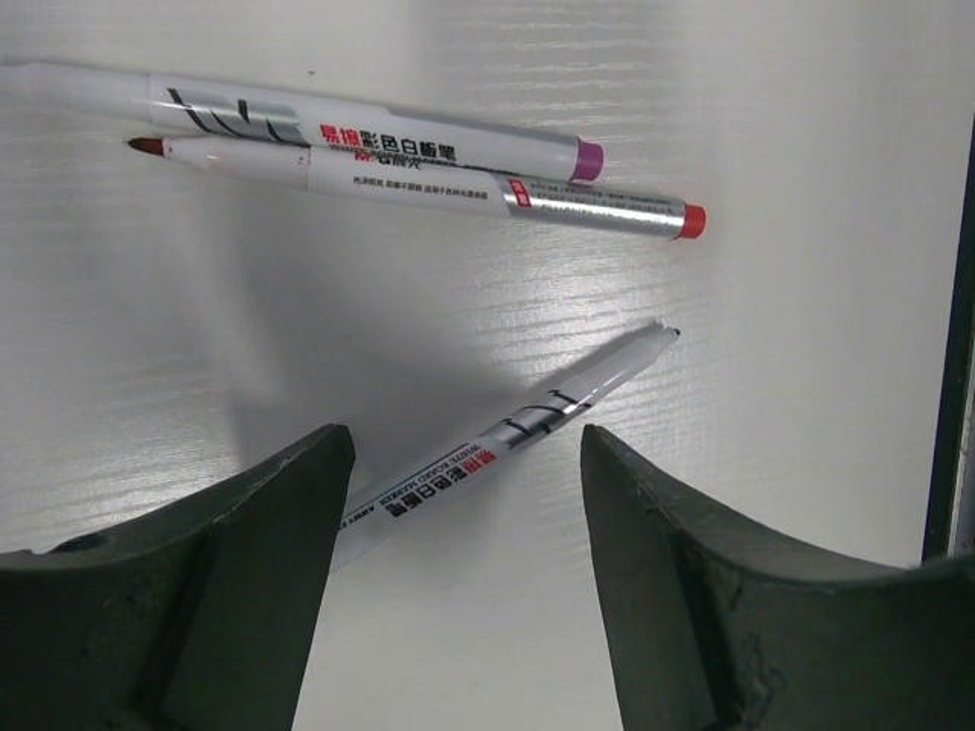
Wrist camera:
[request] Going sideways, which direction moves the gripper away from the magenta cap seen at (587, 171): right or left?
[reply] left
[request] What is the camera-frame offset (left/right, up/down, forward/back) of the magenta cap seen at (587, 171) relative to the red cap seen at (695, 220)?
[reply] 30 mm to the left, 10 mm up, 9 mm back
